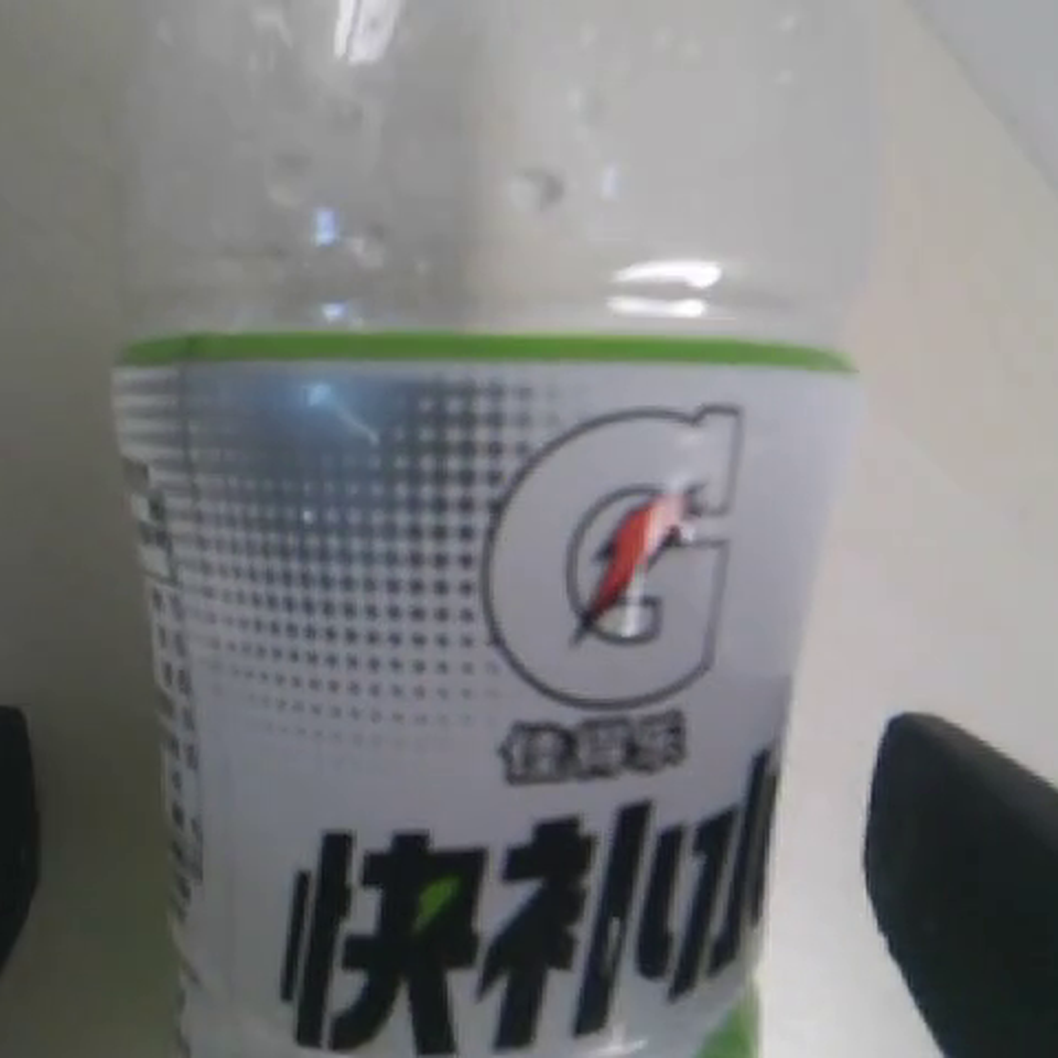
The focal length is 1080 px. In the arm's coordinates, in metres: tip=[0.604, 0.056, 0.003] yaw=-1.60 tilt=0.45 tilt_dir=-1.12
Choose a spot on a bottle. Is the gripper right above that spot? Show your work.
Bottle: pixel (455, 664)
Where the gripper would land: (465, 790)
Offset right in the picture ≈ -0.017 m
Offset up in the picture ≈ 0.027 m
Picture right, in the arm's axes = (cos(yaw), sin(yaw)) = (cos(-1.60), sin(-1.60)) = (-0.029, -1.000)
Picture up, in the arm's axes = (-sin(yaw), cos(yaw)) = (1.000, -0.029)
Move = offset right × picture right + offset up × picture up = -0.017 × (-0.029, -1.000) + 0.027 × (1.000, -0.029) = (0.027, 0.016) m
Target = tip + move = (0.604, 0.056) + (0.027, 0.016) = (0.631, 0.072) m
Length of the move = √(0.027² + 0.016²) = 0.031 m
Lined up (within 0.02 m)? 0.031 ≥ 0.02, so no
